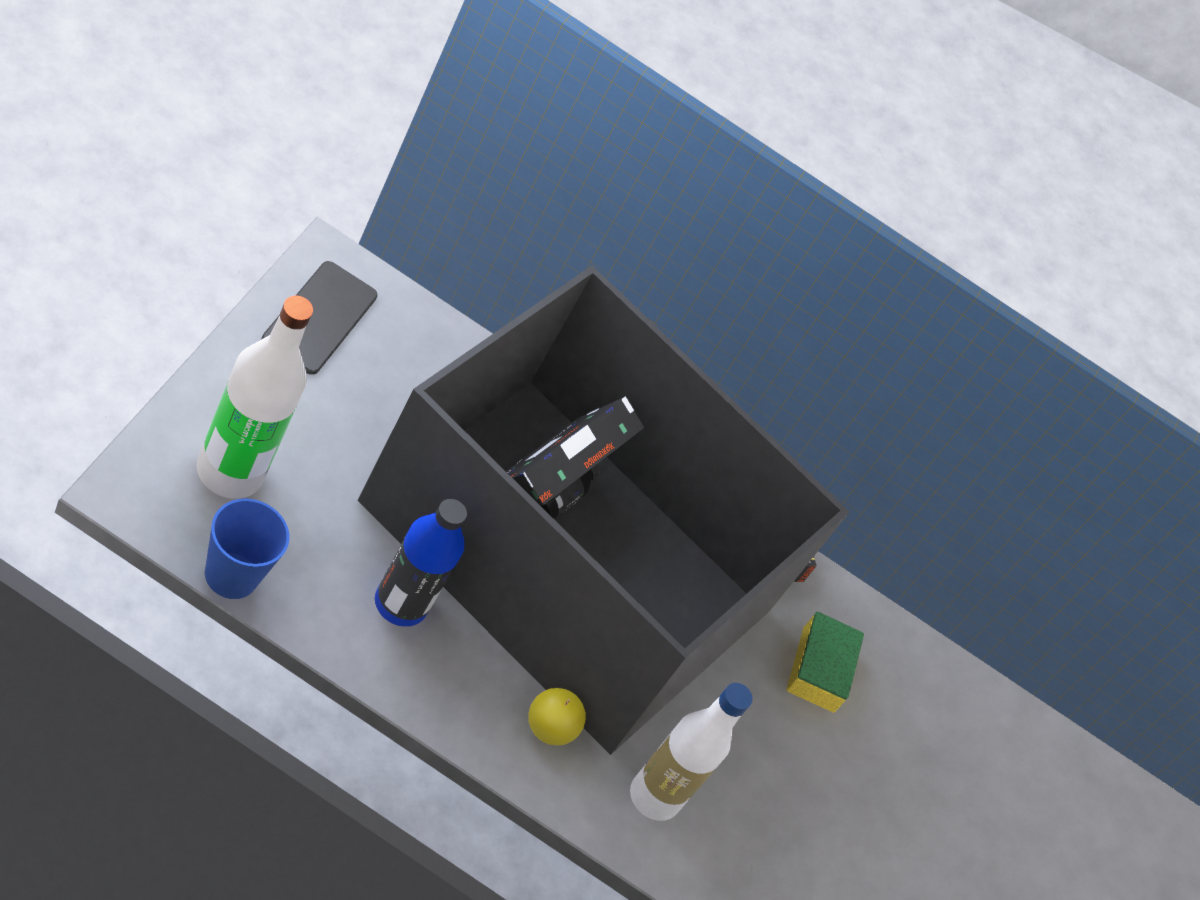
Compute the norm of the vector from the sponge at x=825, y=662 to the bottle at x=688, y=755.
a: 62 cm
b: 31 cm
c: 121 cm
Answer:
b
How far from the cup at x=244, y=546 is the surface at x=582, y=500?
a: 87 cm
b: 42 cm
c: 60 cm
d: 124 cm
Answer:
b
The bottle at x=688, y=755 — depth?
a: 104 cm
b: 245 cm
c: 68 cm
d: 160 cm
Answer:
b
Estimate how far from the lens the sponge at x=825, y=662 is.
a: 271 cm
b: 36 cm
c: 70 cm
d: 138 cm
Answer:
a
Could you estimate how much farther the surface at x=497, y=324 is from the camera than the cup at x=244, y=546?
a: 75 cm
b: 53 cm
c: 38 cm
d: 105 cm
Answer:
a
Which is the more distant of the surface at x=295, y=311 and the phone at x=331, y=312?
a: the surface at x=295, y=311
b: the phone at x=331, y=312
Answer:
b
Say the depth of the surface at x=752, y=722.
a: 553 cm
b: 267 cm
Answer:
b
